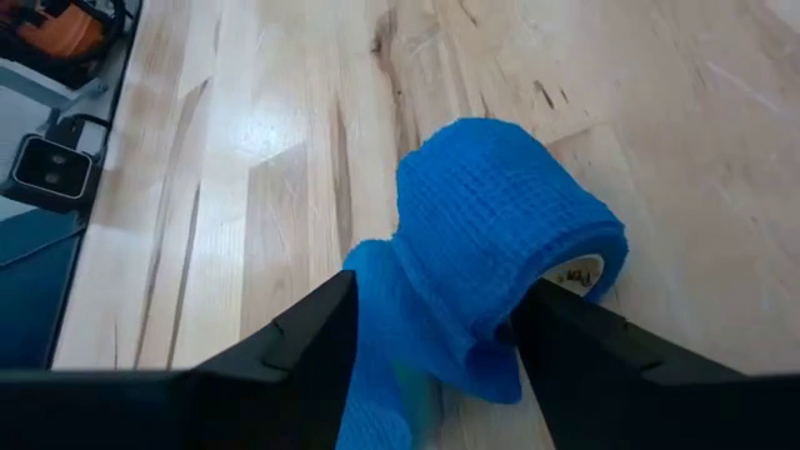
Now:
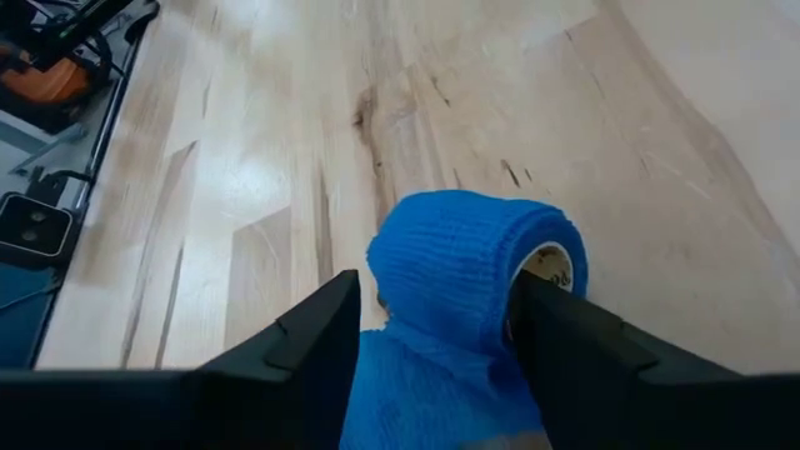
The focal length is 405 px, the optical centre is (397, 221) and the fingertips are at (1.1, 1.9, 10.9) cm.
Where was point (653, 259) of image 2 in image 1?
[704, 181]
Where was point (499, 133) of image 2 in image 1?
[532, 51]
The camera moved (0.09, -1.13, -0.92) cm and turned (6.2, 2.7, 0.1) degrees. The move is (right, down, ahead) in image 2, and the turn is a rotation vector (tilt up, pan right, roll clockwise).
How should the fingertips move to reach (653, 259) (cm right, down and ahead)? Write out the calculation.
In image 1: (704, 181)
Lens distortion: small
Corrected for the turn = (704, 181) rotated by (-6.2, -2.7, -0.1) degrees = (674, 225)
Disparity in y = 225 - 259 = -34 px
Pixels from centre = 225 - 221 = 4 px
Depth = (focal length * move down - pixels from centre * move ahead) / disparity = (405 * (-1.13) - 4 * (-0.92)) / (-34) = (-457.65 - (-3.68)) / (-34) = -453.97 / (-34) = 13.4 cm
Right of the camera = (x - centre x) * depth / focal length = (653 - 397) * 13.4 / 405 = 8.5 cm
Down from the camera = (y - centre y) * depth / focal length = (259 - 221) * 13.4 / 405 = 1.3 cm
From the fingertips = (right, down, depth) - fingertips = (8.5, 1.3, 13.4) - (1.1, 1.9, 10.9) = (7.4, -0.6, 2.5) cm
Would the fingertips close on that exact spot? no
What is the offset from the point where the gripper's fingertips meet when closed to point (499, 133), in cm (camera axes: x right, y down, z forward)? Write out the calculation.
In image 1: (532, 51)
Lens distortion: small
Corrected for the turn = (532, 51) rotated by (-6.2, -2.7, -0.1) degrees = (506, 102)
Disparity in y = 102 - 133 = -31 px
Pixels from centre = 102 - 221 = -119 px
Depth = (focal length * move down - pixels from centre * move ahead) / disparity = (405 * (-1.13) - (-119) * (-0.92)) / (-31) = (-457.65 - 109.48) / (-31) = -567.13 / (-31) = 18.3 cm
Right of the camera = (x - centre x) * depth / focal length = (499 - 397) * 18.3 / 405 = 4.6 cm
Down from the camera = (y - centre y) * depth / focal length = (133 - 221) * 18.3 / 405 = -4.0 cm
From the fingertips = (right, down, depth) - fingertips = (4.6, -4.0, 18.3) - (1.1, 1.9, 10.9) = (3.5, -5.9, 7.4) cm
Would the fingertips close on that exact spot? no
